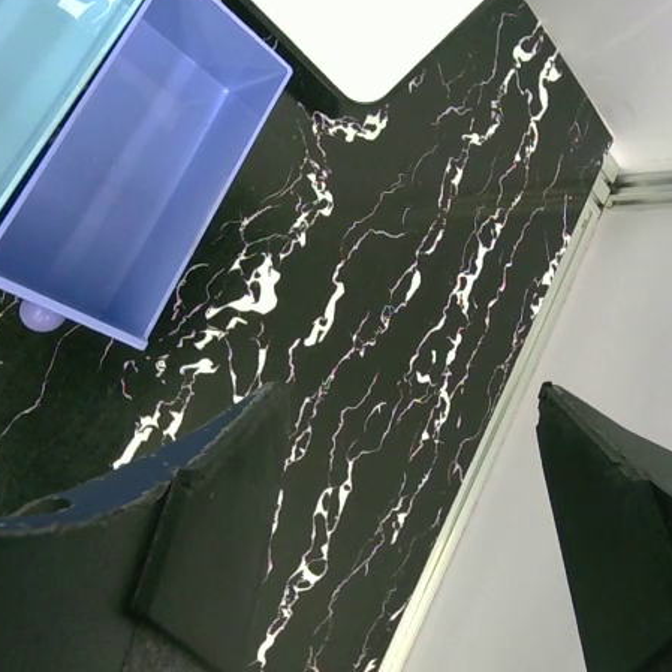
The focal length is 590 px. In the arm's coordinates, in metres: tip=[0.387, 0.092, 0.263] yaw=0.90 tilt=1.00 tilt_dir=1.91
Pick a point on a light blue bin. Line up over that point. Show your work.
Light blue bin: at (26, 24)
Where the gripper would land: (139, 328)
Gap right in the image ≈ -0.050 m
Gap up in the image ≈ 0.157 m
Image right, in the arm's axes = (cos(yaw), sin(yaw)) = (cos(0.90), sin(0.90)) = (0.622, 0.783)
Image up, in the arm's axes = (-sin(yaw), cos(yaw)) = (-0.783, 0.622)
Move = gap right × image right + gap up × image up = -0.050 × (0.622, 0.783) + 0.157 × (-0.783, 0.622) = (-0.154, 0.059) m
Target = tip + move = (0.387, 0.092) + (-0.154, 0.059) = (0.233, 0.151) m
Distance to move = √((-0.154)² + 0.059²) = 0.165 m
Lined up already (within 0.02 m)? 0.165 ≥ 0.02, so no
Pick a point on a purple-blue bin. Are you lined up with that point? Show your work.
Purple-blue bin: at (99, 234)
Where the gripper would land: (139, 328)
Gap right in the image ≈ -0.019 m
Gap up in the image ≈ 0.053 m
Image right, in the arm's axes = (cos(yaw), sin(yaw)) = (cos(0.90), sin(0.90)) = (0.622, 0.783)
Image up, in the arm's axes = (-sin(yaw), cos(yaw)) = (-0.783, 0.622)
Move = gap right × image right + gap up × image up = -0.019 × (0.622, 0.783) + 0.053 × (-0.783, 0.622) = (-0.053, 0.018) m
Target = tip + move = (0.387, 0.092) + (-0.053, 0.018) = (0.334, 0.110) m
Distance to move = √((-0.053)² + 0.018²) = 0.056 m
Lined up (within 0.02 m)? 0.056 ≥ 0.02, so no
